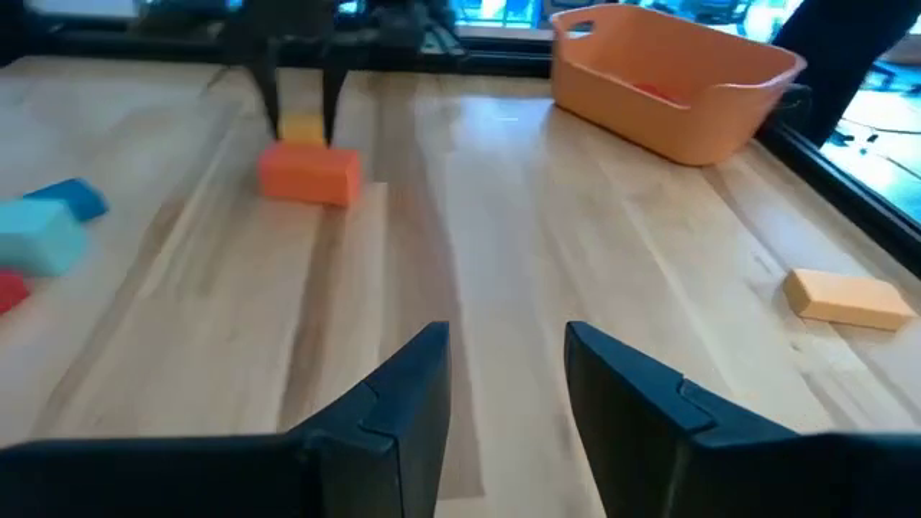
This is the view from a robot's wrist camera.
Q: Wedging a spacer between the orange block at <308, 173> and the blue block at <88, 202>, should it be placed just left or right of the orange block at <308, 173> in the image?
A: left
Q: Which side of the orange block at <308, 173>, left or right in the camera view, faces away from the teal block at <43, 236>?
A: right
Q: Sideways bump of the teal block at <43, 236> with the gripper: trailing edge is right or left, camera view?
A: right
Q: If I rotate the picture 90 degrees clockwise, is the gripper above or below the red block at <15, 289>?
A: below
